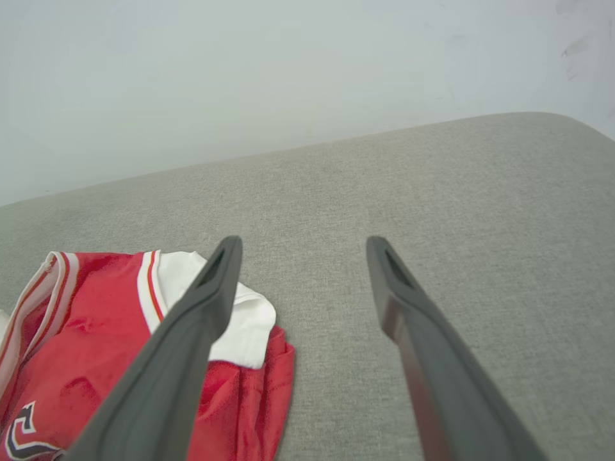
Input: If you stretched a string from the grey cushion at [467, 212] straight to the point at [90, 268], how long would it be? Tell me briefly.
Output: I'd say 13 inches.
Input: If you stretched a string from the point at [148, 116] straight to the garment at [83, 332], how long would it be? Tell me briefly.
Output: I'd say 19 inches.
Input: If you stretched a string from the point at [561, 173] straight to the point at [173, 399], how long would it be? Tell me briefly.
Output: I'd say 15 inches.
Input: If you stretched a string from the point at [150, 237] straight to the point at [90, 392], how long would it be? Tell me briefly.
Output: I'd say 7 inches.
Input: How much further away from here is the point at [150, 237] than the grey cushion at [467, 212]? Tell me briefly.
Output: Roughly 2 inches.
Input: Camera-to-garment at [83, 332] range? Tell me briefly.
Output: That's 9 inches.
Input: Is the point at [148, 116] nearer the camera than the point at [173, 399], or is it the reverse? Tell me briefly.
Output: It looks like the point at [173, 399] is nearer.
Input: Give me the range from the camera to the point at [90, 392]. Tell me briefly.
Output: Approximately 7 inches.
